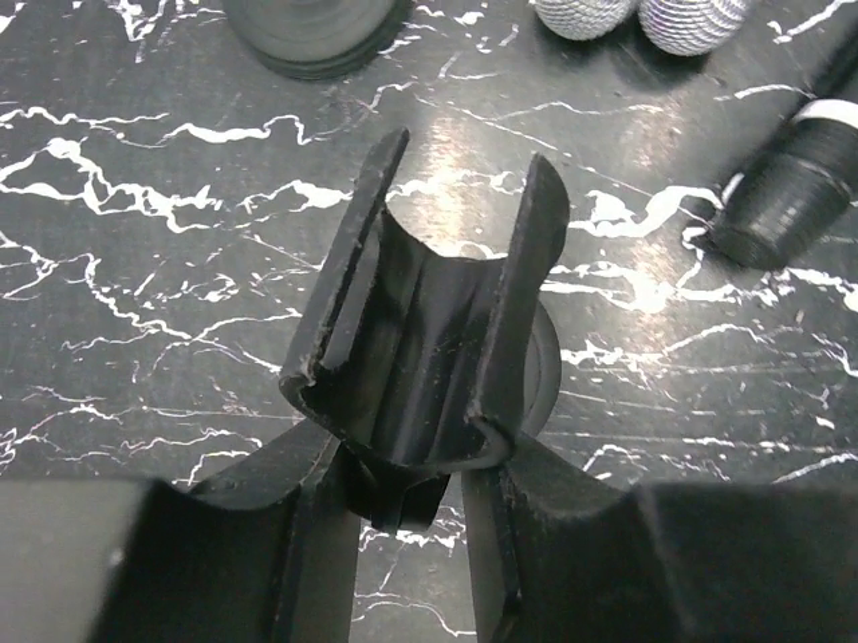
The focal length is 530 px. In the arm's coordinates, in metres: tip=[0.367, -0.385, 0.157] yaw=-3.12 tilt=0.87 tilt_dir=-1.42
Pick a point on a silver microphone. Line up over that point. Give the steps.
Silver microphone: at (582, 27)
Going straight down, the gripper lands at: (412, 389)
Error right in the picture ≈ 0.063 m
Error up in the picture ≈ 0.160 m
Picture right, in the arm's axes = (cos(yaw), sin(yaw)) = (cos(-3.12), sin(-3.12)) = (-1.000, -0.022)
Picture up, in the arm's axes = (-sin(yaw), cos(yaw)) = (0.022, -1.000)
Move = error right × picture right + error up × picture up = 0.063 × (-1.000, -0.022) + 0.160 × (0.022, -1.000) = (-0.059, -0.161) m
Target = tip + move = (0.367, -0.385) + (-0.059, -0.161) = (0.308, -0.546) m
Distance to move = √((-0.059)² + (-0.161)²) = 0.171 m
Lined up already (within 0.02 m)? 0.171 ≥ 0.02, so no
